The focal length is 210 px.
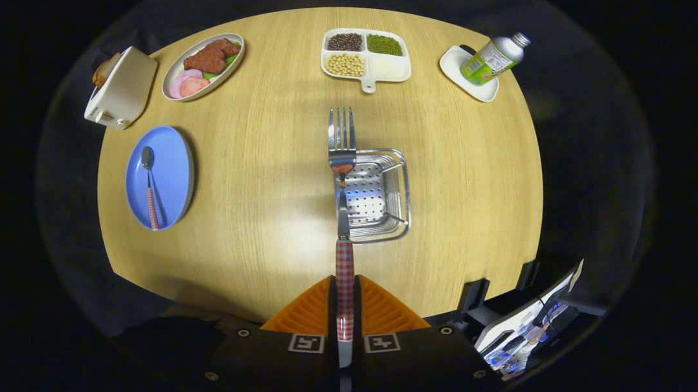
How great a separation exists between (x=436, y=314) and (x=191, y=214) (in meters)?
0.48

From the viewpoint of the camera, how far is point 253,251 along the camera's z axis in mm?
294

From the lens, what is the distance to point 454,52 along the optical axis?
0.997 ft

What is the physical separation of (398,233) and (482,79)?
35.9 cm

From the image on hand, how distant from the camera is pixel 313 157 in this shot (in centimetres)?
29.6

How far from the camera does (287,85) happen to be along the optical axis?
293mm

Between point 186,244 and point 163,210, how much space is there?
0.277ft

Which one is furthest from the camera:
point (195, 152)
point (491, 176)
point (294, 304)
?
point (491, 176)

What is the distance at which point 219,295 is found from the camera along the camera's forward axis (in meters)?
0.29

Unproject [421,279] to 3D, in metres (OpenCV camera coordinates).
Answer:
(0.119, 0.157, 0.308)

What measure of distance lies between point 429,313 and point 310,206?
308mm

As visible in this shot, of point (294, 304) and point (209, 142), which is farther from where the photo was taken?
point (209, 142)

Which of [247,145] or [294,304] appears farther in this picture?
[247,145]

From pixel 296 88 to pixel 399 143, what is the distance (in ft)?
0.64

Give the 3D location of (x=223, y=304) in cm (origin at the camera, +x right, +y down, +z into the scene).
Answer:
(-23.4, 23.6, 29.5)

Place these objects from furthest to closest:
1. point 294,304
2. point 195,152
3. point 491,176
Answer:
point 491,176
point 195,152
point 294,304

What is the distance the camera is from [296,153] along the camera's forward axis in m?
0.29

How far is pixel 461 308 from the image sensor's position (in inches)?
12.08

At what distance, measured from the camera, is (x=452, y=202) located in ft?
1.01

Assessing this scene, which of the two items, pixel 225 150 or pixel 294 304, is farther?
pixel 225 150

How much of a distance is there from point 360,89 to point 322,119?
3.39 inches

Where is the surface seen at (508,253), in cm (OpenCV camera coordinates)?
(32.0, 13.3, 32.2)

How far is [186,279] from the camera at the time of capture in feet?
0.95
